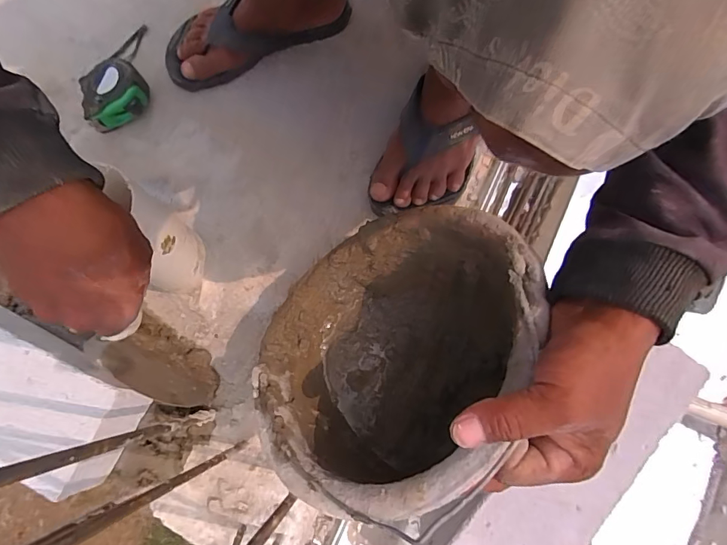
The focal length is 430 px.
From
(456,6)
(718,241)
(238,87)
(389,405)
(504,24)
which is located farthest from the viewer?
(238,87)

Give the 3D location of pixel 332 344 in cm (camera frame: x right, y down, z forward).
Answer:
(-3.2, 7.3, 43.3)

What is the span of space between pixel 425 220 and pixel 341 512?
0.24 m

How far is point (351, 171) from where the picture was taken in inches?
21.33

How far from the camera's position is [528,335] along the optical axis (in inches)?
10.70

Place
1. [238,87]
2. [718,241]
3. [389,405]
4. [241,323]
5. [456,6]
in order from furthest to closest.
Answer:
[238,87] → [241,323] → [389,405] → [718,241] → [456,6]

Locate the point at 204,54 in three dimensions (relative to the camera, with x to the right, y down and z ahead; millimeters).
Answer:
(-209, -284, 548)

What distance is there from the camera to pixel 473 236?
354 mm

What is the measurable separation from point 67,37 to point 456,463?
74.0 cm

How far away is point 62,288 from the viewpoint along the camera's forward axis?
0.26 m

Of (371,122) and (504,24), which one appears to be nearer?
(504,24)

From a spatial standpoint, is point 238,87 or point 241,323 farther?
point 238,87

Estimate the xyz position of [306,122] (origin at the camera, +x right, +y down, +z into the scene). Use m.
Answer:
(-0.077, -0.195, 0.558)

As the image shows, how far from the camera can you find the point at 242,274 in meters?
0.52

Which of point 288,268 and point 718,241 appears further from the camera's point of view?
point 288,268

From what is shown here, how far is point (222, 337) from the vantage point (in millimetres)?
498

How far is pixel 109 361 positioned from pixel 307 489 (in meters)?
0.21

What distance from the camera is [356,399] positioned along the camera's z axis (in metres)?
0.43

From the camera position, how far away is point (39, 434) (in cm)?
34.6

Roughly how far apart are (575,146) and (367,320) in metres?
0.32

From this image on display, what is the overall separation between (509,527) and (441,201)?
13.69 inches

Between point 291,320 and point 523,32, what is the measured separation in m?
0.32

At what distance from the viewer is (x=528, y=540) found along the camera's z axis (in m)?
0.42
